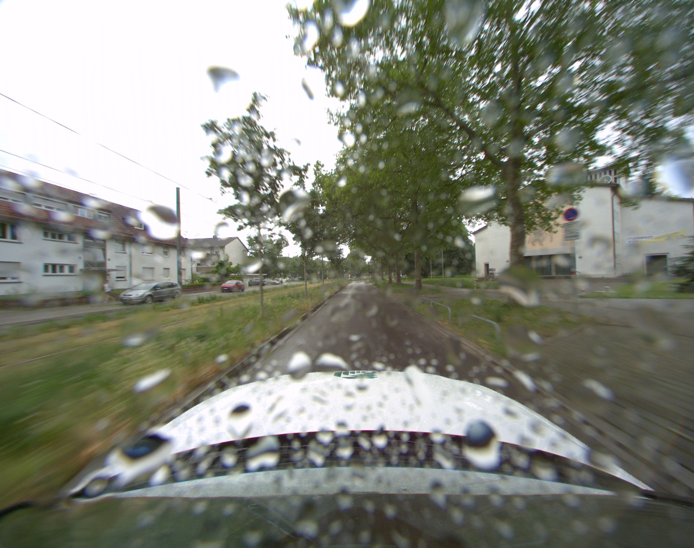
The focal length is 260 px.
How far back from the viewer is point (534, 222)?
51.0 feet

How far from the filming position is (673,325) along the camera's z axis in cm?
652

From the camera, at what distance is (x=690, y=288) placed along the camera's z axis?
12700mm

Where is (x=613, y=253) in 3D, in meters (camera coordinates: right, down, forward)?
(33.64, -2.41, 33.34)

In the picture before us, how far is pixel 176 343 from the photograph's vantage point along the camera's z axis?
3.74 m

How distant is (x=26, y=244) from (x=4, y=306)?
238 inches

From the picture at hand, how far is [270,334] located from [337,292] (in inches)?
686

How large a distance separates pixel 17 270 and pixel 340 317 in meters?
25.8

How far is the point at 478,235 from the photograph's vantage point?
5515 cm

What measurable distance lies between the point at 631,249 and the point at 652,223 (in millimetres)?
3958

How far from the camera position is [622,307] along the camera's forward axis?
31.4 ft

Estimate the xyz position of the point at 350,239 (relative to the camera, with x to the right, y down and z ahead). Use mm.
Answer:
(-254, -4796, 37887)

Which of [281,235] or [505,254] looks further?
[505,254]

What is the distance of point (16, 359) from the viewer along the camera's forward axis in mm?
5583

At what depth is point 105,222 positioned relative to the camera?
2661 cm

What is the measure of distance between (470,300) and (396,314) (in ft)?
17.4

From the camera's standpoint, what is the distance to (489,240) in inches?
1793

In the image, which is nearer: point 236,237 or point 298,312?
point 298,312

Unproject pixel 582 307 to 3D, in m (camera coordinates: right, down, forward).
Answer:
(8.87, 1.32, 9.99)

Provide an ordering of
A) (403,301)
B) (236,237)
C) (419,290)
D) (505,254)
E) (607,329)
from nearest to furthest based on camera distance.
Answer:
(607,329) < (403,301) < (419,290) < (505,254) < (236,237)

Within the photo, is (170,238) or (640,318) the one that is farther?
(170,238)

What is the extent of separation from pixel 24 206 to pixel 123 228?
26.4ft

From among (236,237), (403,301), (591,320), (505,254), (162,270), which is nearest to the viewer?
(591,320)
